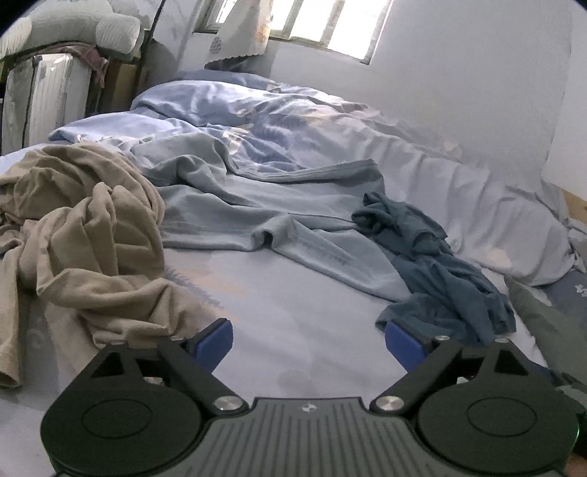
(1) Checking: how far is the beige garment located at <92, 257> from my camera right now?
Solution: 157 mm
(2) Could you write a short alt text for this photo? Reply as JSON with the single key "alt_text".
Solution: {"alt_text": "A black and blue gripper in front of a bed with rumpled tan, grey and dark blue-grey clothes on it"}
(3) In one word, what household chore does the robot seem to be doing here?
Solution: Laundry
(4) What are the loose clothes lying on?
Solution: A bed with pale sheets
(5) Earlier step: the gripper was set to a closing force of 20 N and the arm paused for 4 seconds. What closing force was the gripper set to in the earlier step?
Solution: 20 N
